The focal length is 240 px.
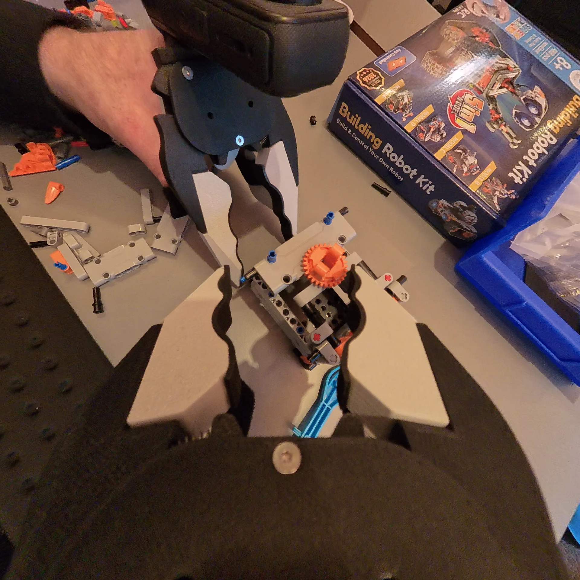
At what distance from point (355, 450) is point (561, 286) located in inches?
13.85

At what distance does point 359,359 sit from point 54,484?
0.249ft

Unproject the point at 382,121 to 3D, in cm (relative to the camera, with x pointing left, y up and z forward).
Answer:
(-9.7, 17.7, 25.5)

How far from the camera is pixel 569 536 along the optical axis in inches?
35.91

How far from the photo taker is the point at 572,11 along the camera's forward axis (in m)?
0.748

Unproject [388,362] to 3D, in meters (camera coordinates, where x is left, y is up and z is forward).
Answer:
(-0.030, -0.022, 0.075)

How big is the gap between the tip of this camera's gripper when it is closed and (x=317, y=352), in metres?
0.066

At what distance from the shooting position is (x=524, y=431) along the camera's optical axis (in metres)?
0.250

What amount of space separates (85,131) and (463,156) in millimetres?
361

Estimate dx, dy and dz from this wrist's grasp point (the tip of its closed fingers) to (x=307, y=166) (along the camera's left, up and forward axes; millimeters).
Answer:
(-21, 134, 142)

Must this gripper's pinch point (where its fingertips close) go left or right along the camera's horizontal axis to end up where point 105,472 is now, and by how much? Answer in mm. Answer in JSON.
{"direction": "left", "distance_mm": 39}

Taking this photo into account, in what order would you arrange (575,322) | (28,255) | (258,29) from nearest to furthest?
(258,29)
(28,255)
(575,322)

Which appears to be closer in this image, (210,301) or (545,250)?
(210,301)

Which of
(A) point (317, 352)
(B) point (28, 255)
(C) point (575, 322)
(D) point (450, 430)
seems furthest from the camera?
(C) point (575, 322)

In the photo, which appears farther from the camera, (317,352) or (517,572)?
(317,352)

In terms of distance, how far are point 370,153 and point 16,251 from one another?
366mm

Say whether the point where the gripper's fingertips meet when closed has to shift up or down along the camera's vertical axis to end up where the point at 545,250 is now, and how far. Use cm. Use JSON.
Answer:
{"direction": "up", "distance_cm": 2.8}

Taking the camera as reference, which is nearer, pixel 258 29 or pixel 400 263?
pixel 258 29

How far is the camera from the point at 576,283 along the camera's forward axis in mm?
254

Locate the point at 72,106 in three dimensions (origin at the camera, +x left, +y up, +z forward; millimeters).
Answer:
(161, 136, 181)

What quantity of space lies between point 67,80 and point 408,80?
312 mm

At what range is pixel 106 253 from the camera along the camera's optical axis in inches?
8.92

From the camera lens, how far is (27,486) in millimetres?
167

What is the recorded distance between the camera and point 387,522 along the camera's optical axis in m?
0.041

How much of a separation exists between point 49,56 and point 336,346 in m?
0.276

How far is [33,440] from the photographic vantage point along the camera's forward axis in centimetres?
17.4

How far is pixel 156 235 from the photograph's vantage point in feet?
0.787
